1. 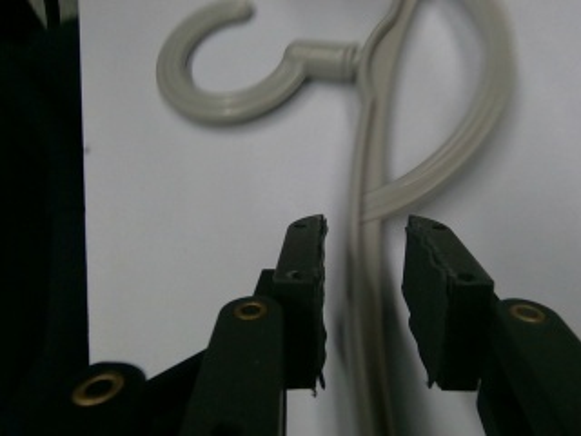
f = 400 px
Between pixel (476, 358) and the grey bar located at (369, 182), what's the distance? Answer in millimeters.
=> It comes to 72 millimeters.
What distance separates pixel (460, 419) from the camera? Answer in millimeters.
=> Maybe 95 millimeters.
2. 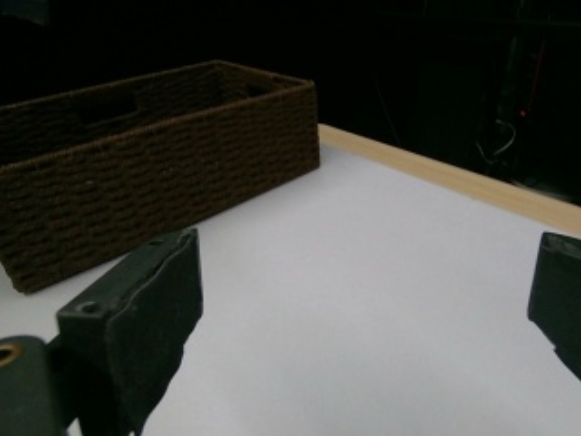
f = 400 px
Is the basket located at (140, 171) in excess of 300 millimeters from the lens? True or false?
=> True
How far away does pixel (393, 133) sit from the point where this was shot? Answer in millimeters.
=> It's about 1589 millimeters away.
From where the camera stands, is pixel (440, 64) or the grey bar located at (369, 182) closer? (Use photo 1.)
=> Closer: the grey bar located at (369, 182)
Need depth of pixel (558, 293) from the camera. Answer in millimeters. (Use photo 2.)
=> Roughly 82 millimeters.
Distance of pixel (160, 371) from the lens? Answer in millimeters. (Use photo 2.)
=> Looks like 78 millimeters.
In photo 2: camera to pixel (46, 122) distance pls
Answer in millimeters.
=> Pixel (46, 122) sits about 568 millimeters away.
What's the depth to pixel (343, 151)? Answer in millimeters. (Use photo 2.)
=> It's 605 millimeters away.
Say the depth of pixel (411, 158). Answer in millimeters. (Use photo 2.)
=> 604 millimeters or so.
